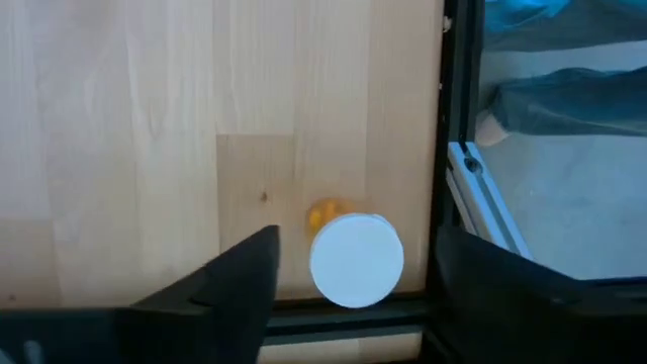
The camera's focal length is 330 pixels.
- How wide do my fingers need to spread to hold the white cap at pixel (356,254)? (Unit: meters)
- 0.044 meters or so.
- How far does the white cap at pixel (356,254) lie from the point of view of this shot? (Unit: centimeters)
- Approximately 15.2 centimeters.
